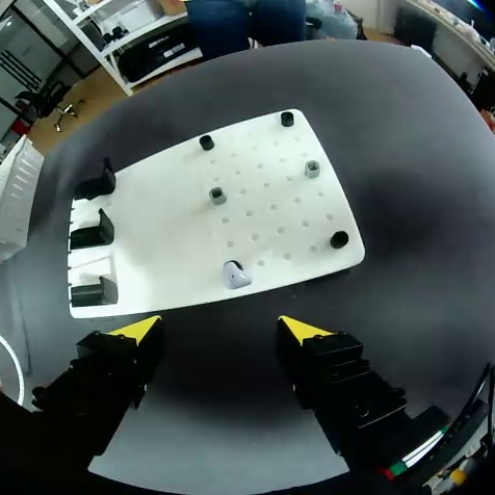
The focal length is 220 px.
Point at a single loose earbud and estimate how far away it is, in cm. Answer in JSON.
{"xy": [235, 276], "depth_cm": 13.1}
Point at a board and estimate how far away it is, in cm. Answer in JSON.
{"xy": [261, 208], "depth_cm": 16.9}
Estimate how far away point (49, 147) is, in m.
1.815
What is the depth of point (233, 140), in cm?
19.3
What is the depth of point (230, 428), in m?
0.136
